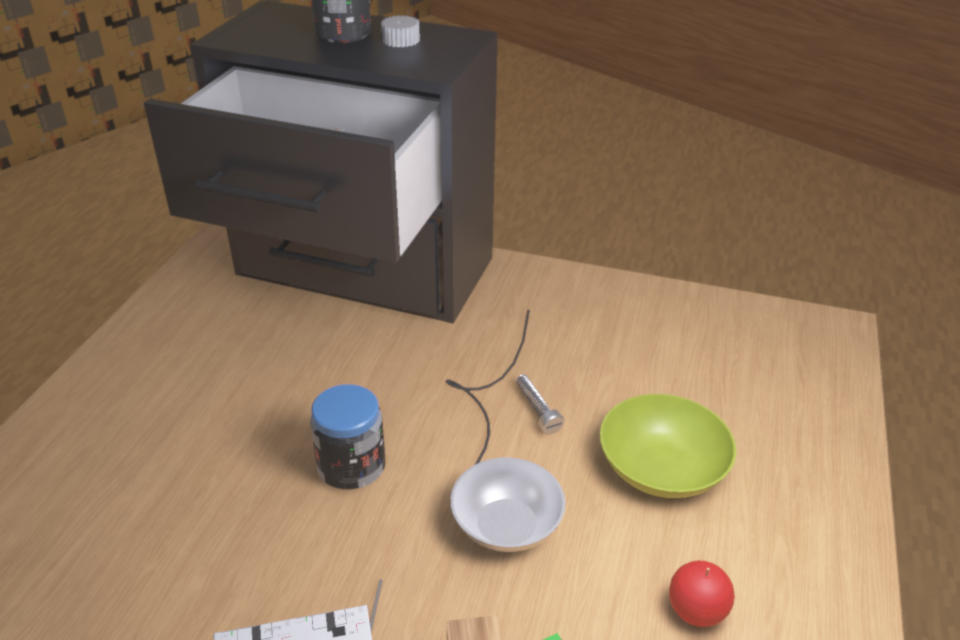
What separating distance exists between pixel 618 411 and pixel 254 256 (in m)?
0.568

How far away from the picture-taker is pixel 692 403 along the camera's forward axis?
1.055 metres

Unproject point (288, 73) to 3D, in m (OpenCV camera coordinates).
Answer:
(-0.277, -0.356, 1.289)

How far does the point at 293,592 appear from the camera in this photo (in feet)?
2.945

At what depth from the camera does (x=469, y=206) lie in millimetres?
1192

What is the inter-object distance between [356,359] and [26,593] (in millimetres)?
463

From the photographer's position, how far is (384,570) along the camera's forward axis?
91.9cm

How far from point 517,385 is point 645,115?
2384mm

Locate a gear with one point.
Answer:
[400, 31]

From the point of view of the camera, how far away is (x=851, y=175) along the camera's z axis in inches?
116.62

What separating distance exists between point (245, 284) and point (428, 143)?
0.408m

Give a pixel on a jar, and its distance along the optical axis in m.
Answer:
[348,436], 0.949 m

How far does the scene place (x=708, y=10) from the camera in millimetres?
3155

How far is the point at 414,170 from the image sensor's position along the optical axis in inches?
40.56

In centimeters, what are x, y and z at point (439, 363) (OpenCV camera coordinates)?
(-5.3, 5.7, 117.3)

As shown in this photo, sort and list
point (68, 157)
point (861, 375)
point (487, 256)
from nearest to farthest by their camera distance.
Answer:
1. point (861, 375)
2. point (487, 256)
3. point (68, 157)

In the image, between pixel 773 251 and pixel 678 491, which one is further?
pixel 773 251

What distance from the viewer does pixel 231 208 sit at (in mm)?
1066
